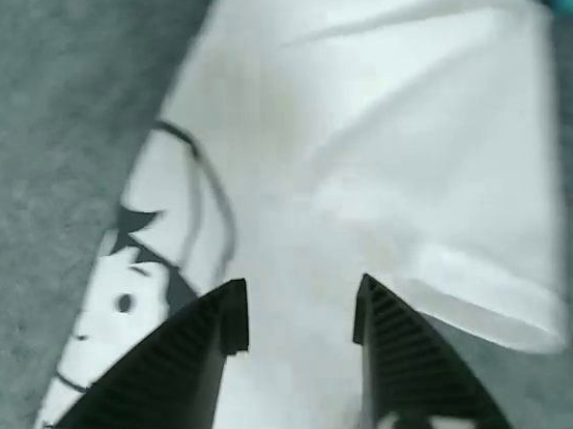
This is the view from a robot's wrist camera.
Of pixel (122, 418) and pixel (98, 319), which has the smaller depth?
pixel (122, 418)

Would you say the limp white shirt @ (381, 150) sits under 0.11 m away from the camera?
no

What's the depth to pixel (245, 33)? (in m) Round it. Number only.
0.21

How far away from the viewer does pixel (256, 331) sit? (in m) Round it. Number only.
0.22

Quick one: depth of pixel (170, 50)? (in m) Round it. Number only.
0.21

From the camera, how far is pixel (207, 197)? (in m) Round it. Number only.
0.22

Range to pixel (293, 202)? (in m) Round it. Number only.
0.21

